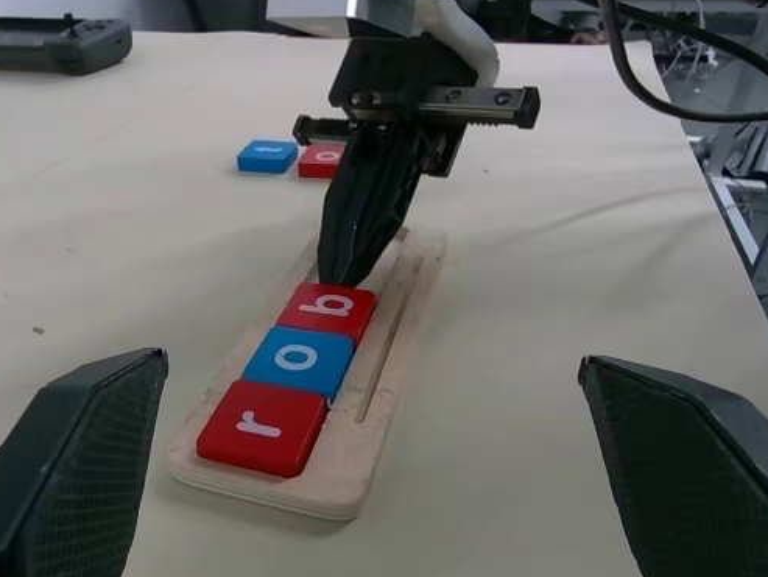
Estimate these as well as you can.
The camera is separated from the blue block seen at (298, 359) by 0.21 m.
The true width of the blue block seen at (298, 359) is 0.03 m.
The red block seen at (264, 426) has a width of 0.03 m.
